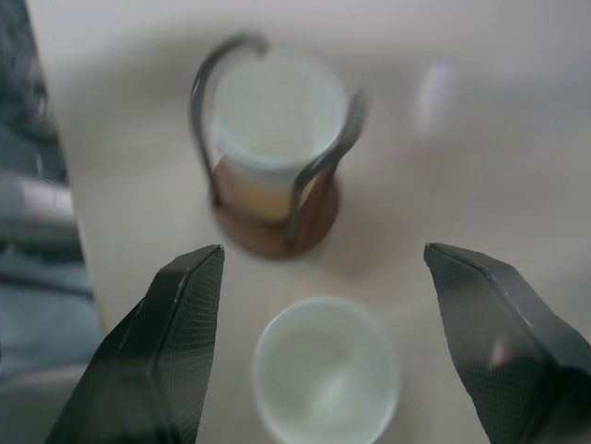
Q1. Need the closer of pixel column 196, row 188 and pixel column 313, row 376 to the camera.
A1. Pixel column 313, row 376.

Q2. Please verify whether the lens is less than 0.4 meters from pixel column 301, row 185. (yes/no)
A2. Yes.

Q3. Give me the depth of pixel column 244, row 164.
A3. 0.197 meters.

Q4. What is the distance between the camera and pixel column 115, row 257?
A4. 0.271 meters.

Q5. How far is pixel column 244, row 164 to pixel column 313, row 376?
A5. 0.146 meters.

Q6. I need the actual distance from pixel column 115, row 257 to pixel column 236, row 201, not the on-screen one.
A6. 0.098 meters.

